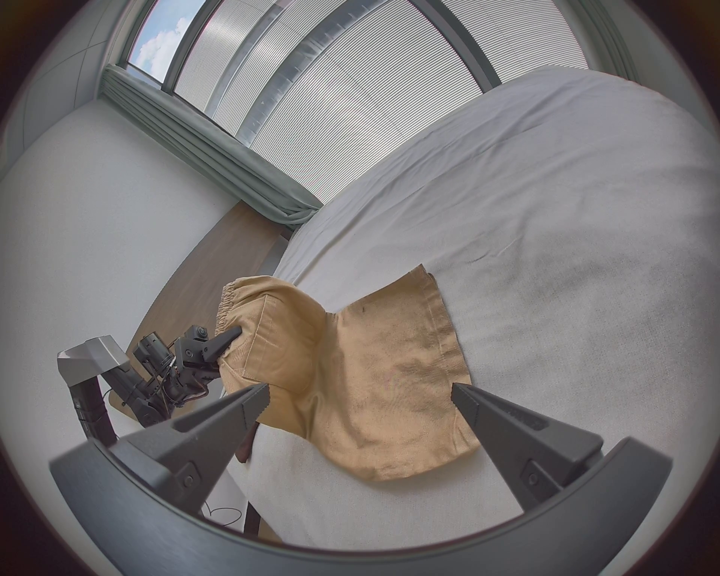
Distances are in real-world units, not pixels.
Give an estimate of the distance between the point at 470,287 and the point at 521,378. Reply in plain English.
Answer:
The distance is about 4.9 inches.
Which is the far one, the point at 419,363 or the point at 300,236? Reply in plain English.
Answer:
The point at 300,236 sits farther back.
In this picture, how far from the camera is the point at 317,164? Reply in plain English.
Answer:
The depth is 44.9 inches.
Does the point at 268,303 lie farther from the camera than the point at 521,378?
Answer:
yes
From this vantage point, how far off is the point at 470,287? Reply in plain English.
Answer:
Roughly 8.9 inches from the viewpoint.
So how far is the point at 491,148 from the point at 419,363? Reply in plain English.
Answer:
roughly 19.4 inches
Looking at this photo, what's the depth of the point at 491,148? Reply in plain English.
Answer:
Roughly 13.2 inches.
